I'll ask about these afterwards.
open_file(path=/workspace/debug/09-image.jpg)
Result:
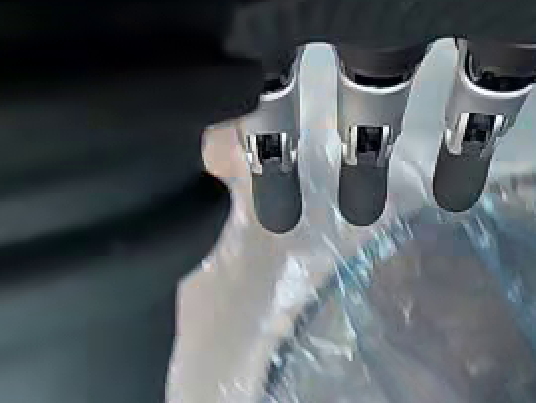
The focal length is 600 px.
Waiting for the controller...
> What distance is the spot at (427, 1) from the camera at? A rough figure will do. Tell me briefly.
Maybe 7 centimeters.
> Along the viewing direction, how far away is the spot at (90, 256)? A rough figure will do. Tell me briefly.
The spot at (90, 256) sits about 6 centimeters away.
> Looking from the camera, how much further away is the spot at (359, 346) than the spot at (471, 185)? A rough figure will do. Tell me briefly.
I'd say 13 centimeters.
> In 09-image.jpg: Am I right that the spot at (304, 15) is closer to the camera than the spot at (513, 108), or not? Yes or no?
yes
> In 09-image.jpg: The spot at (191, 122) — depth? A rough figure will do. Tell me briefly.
That's 6 centimeters.
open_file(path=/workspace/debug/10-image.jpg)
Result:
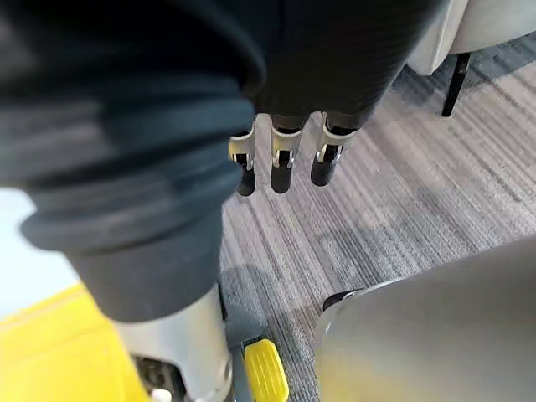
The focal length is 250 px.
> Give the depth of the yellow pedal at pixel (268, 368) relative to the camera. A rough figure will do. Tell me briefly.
It's about 51 centimeters away.
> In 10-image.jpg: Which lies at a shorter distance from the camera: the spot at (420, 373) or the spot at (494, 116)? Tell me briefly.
The spot at (420, 373) is closest.
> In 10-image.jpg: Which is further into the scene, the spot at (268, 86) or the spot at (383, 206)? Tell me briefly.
The spot at (383, 206), it's more distant.
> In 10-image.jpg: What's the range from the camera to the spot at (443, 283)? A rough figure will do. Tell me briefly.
Estimated at 8 centimeters.
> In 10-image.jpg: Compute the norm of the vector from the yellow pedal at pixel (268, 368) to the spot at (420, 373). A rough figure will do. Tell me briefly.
I get 49 centimeters.
